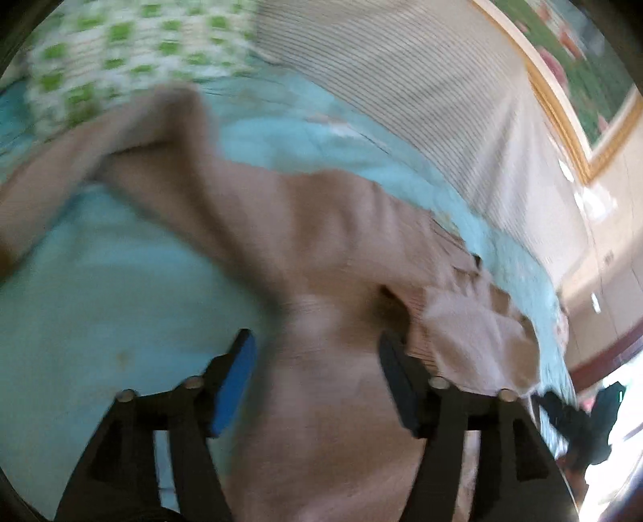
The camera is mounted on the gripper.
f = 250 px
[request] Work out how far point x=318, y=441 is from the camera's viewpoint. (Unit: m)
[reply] roughly 0.125 m
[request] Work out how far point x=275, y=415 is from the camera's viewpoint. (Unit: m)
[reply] roughly 0.124 m
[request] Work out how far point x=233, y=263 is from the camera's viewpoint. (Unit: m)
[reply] roughly 0.160 m
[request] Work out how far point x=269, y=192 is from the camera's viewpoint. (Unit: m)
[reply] roughly 0.207 m
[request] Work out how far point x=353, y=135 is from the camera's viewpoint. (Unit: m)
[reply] roughly 0.332 m
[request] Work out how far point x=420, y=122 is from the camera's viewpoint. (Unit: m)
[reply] roughly 0.380 m
